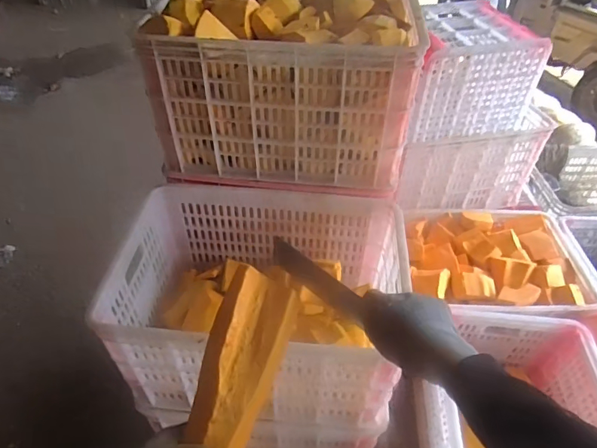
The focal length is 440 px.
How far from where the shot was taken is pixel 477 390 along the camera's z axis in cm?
39.4

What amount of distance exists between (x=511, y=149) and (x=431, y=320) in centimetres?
94.3

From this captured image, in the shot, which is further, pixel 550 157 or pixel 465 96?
pixel 550 157

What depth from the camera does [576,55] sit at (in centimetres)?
242.7

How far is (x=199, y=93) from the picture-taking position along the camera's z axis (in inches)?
30.93

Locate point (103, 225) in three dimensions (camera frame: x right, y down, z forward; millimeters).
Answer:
(-875, 9, 1950)

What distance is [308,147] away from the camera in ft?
2.78

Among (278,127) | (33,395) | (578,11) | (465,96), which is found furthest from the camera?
(578,11)

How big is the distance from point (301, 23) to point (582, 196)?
143.3cm

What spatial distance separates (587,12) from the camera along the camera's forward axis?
7.630ft

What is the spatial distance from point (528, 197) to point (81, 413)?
1777 millimetres

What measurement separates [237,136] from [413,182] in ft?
1.89

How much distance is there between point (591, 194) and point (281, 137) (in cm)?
144.5

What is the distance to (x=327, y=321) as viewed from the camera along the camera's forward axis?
2.807 ft

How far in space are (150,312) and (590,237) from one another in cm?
128.1

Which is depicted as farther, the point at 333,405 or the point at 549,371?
the point at 549,371

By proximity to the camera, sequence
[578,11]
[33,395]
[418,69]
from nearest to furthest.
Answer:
[418,69], [33,395], [578,11]

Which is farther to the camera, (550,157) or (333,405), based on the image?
(550,157)

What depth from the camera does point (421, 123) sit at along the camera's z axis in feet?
3.68

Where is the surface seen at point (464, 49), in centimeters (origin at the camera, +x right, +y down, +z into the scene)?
(37.8, -39.8, 102.0)

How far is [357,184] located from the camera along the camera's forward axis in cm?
89.1

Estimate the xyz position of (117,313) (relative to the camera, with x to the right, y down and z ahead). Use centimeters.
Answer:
(-30.7, 15.2, 72.9)

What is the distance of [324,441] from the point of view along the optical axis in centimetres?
85.9
